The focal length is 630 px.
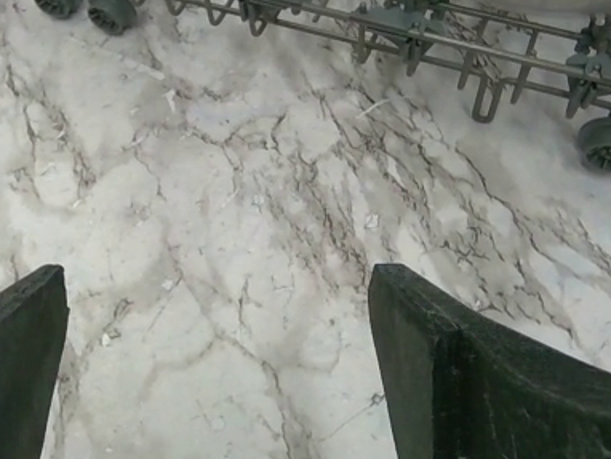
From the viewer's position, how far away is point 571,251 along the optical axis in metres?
0.360

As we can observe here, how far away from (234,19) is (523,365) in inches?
15.48

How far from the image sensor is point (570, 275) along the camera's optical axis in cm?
35.4

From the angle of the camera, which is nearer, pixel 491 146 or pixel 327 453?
pixel 327 453

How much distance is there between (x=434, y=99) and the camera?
0.403m

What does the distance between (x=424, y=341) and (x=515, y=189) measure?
288mm

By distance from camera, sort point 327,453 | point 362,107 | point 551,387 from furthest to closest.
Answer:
point 362,107, point 327,453, point 551,387

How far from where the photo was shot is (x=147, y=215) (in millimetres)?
377

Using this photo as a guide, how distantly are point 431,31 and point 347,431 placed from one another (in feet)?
0.680

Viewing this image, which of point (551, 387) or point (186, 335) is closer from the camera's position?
point (551, 387)

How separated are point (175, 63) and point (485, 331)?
366 millimetres

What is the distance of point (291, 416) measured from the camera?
12.95 inches

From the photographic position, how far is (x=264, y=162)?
0.389 metres

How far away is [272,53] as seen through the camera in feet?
1.386

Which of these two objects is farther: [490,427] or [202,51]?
[202,51]

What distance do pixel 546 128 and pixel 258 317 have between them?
0.681 feet

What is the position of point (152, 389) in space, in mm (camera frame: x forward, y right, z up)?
(336, -82, -86)

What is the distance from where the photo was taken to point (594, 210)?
1.212 feet

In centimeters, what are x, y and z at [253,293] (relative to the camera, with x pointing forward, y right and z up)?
(35.5, -3.0, -3.6)

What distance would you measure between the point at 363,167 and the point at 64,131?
0.198 metres

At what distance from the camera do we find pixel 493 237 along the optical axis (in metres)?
0.365

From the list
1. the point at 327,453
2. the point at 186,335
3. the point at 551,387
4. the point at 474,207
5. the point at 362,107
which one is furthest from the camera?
the point at 362,107

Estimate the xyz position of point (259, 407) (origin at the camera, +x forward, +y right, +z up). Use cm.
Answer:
(33.1, -2.4, -9.2)
